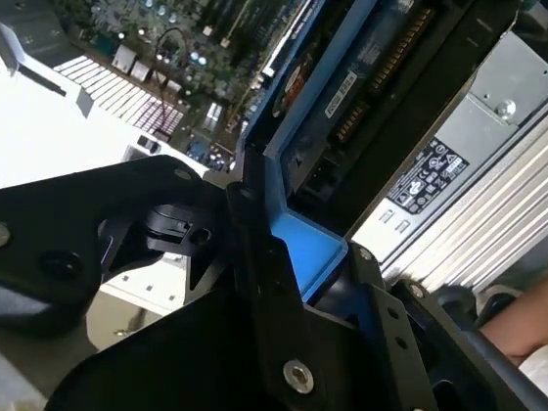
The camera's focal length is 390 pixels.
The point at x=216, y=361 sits 69 millimetres from the camera.
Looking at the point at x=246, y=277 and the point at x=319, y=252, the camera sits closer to the point at x=246, y=277.
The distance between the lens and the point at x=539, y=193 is 528 millimetres.
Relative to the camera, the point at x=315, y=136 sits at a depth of 130 millimetres.
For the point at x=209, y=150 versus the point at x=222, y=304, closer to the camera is the point at x=222, y=304.
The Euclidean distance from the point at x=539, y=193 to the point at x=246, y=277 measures 581 millimetres.
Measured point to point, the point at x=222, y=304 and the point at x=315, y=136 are 70 millimetres apart.
